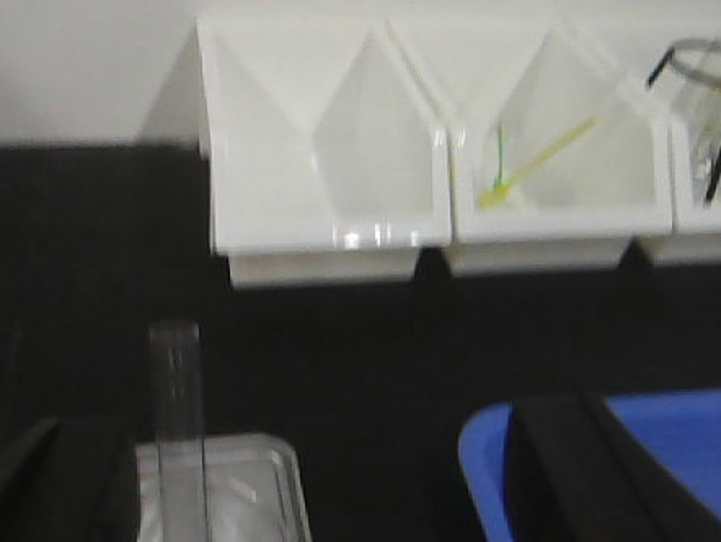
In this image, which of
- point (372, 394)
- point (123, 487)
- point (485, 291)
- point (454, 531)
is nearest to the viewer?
point (123, 487)

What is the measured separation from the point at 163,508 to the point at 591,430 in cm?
24.9

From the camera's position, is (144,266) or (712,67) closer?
(144,266)

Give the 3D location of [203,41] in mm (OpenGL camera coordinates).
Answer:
(-122, 179, -620)

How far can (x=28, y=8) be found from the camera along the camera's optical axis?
0.609 metres

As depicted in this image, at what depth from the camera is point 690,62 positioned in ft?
2.165

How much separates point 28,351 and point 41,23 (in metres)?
0.275

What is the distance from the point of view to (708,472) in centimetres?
47.0

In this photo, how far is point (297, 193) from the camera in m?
0.654

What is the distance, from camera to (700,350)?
1.818ft

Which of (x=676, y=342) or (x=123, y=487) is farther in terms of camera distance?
(x=676, y=342)

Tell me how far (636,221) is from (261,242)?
0.849 ft

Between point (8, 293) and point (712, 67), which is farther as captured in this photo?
point (712, 67)

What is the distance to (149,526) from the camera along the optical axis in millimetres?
354

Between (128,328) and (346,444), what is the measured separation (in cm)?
16.6

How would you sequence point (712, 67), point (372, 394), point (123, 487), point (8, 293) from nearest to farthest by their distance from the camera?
point (123, 487)
point (372, 394)
point (8, 293)
point (712, 67)

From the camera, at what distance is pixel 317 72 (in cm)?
68.0

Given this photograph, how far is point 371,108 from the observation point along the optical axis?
25.72 inches

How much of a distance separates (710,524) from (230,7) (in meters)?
0.622

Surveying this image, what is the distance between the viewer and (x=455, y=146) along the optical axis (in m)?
0.539

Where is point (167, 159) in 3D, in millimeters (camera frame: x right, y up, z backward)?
(-166, 96, -686)

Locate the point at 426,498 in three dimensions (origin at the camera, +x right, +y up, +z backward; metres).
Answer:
(0.036, -0.124, -0.443)

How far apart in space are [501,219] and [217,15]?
0.289 metres
